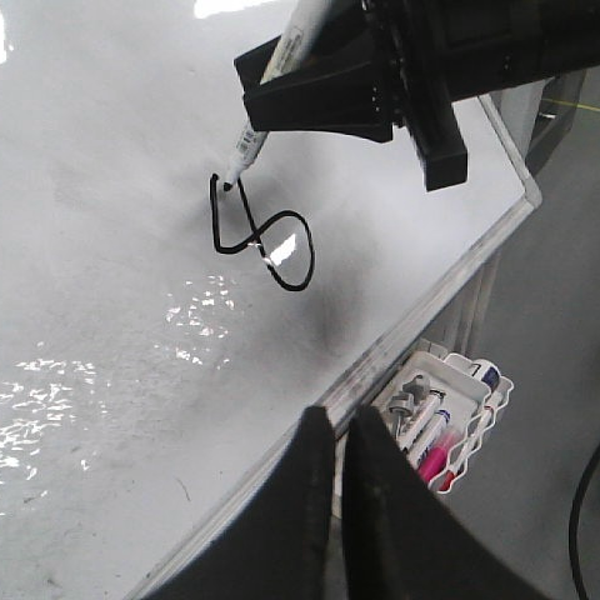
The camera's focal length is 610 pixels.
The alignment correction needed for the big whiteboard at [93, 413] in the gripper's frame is 10.7 centimetres to the left and 7.9 centimetres down.
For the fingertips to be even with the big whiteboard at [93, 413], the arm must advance 13.6 centimetres.
